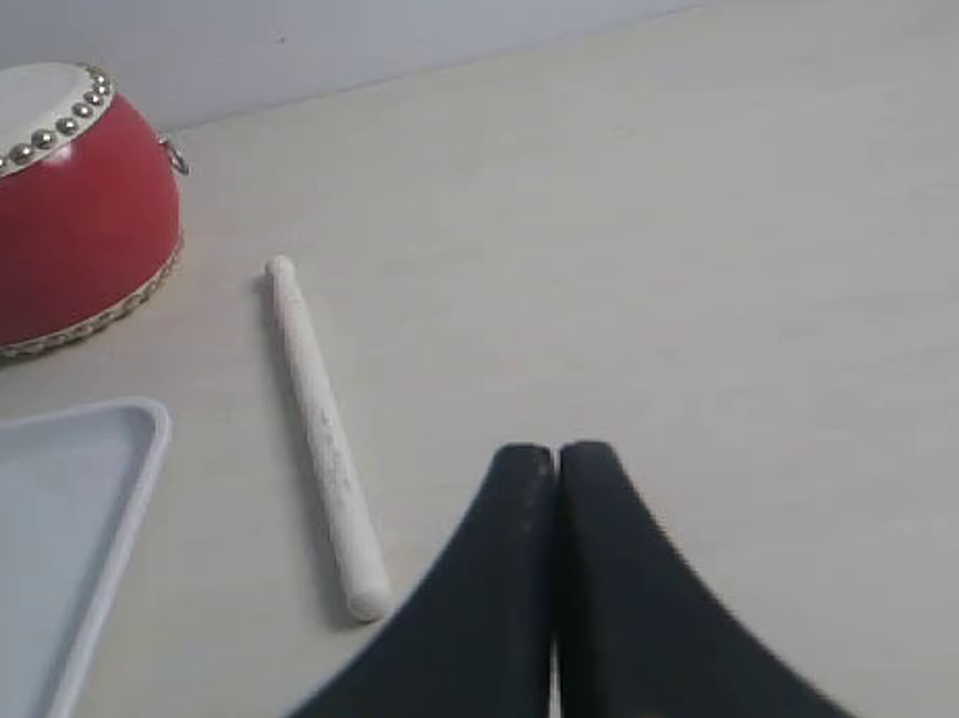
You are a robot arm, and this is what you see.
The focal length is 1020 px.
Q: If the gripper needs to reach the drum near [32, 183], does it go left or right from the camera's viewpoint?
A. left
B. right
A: A.
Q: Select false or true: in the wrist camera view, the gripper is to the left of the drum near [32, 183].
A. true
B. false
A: B.
